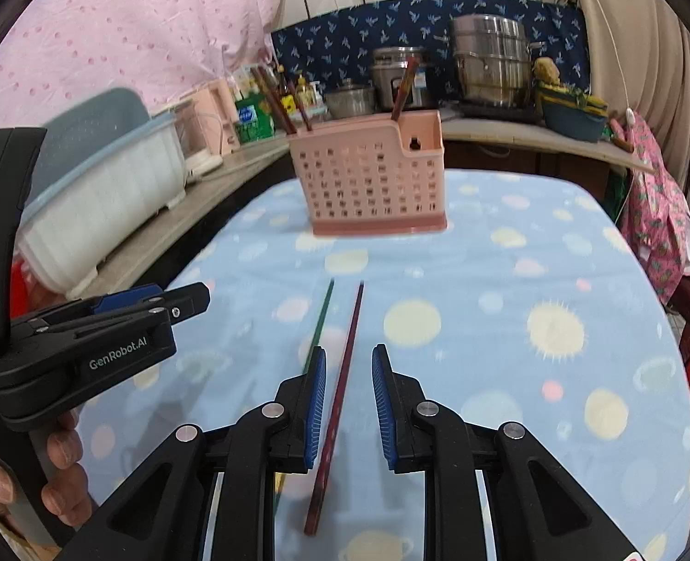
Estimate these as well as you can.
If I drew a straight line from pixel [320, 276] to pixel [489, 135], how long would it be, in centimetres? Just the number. 58.9
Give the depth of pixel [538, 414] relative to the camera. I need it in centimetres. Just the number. 15.7
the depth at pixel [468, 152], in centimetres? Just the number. 70.7
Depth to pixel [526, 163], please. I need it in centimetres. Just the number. 66.9
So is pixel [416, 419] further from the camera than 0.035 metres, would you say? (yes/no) yes
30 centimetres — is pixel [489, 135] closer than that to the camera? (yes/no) no
